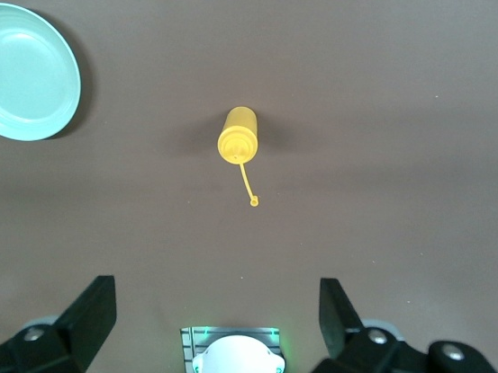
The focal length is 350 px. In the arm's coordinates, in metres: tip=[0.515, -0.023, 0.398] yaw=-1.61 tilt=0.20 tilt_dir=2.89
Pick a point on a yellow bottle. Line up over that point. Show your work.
Yellow bottle: pixel (238, 138)
Where the gripper would land: (240, 142)
Gap right in the image ≈ -0.003 m
Gap up in the image ≈ 0.004 m
Image right, in the arm's axes = (cos(yaw), sin(yaw)) = (cos(-1.61), sin(-1.61)) = (-0.039, -0.999)
Image up, in the arm's axes = (-sin(yaw), cos(yaw)) = (0.999, -0.039)
Move = gap right × image right + gap up × image up = -0.003 × (-0.039, -0.999) + 0.004 × (0.999, -0.039) = (0.004, 0.003) m
Target = tip + move = (0.515, -0.023) + (0.004, 0.003) = (0.519, -0.020) m
Distance to move = √(0.004² + 0.003²) = 0.005 m
Lined up to begin with (within 0.02 m)? 0.005 < 0.02, so yes
